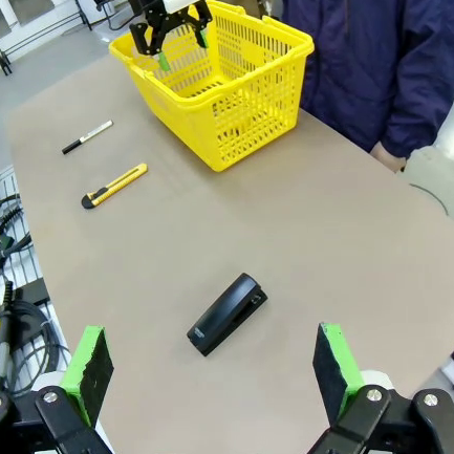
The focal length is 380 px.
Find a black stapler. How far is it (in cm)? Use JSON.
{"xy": [240, 300], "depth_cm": 47.1}
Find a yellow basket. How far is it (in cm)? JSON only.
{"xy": [225, 95], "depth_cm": 53.6}
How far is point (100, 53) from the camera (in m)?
3.169
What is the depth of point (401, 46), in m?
0.635
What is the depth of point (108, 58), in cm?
111.0
